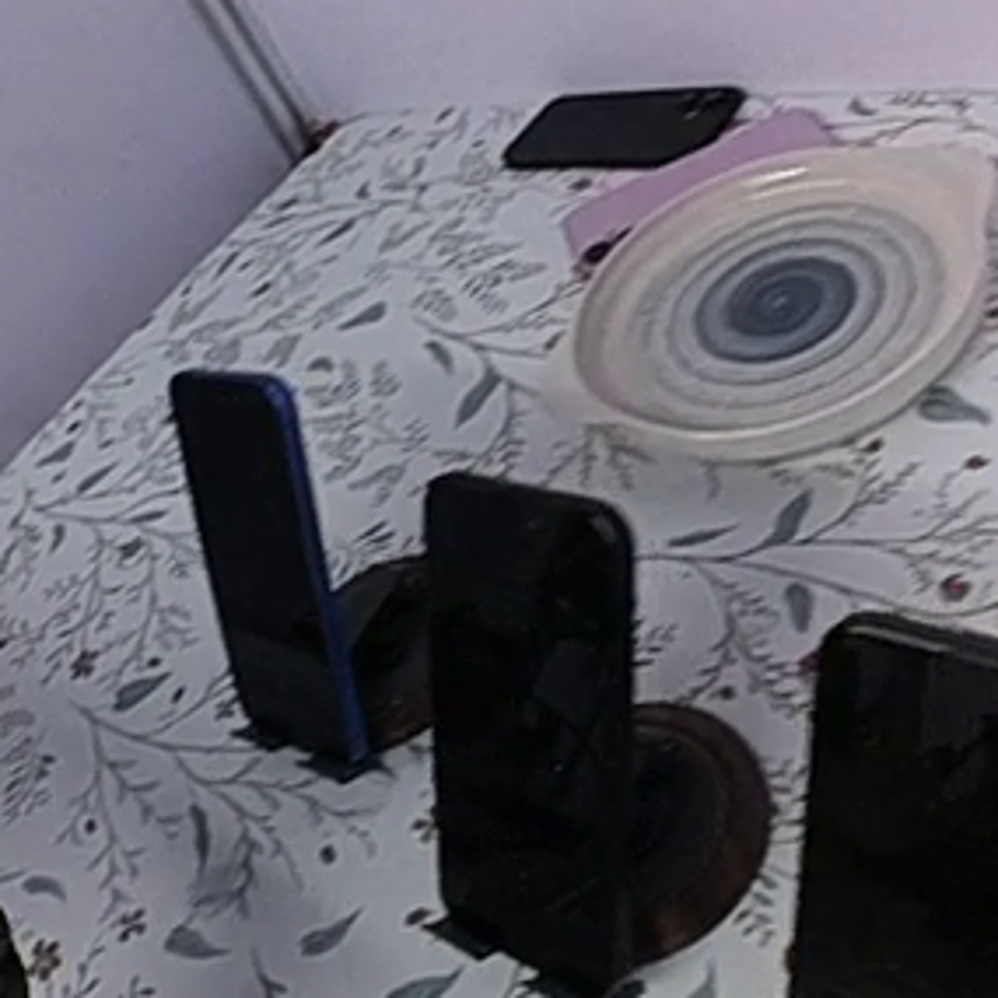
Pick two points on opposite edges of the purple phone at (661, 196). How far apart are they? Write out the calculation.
Physical size ≈ 14.9 cm
Edge pixels: (568, 244), (817, 118)
Size in pixels = sqrt((817 - 568)^2 + (244 - 118)^2) = 279 px
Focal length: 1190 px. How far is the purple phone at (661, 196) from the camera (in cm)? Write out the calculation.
Depth = focal length * physical size / size in pixels = 1190 * 14.9 / 279 = 63.6 cm
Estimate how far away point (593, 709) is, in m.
0.290
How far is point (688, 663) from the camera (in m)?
0.400
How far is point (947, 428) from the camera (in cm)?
42.5
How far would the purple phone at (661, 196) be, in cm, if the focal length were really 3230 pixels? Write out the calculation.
Depth = focal length * physical size / size in pixels = 3230 * 14.9 / 279 = 172.5 cm
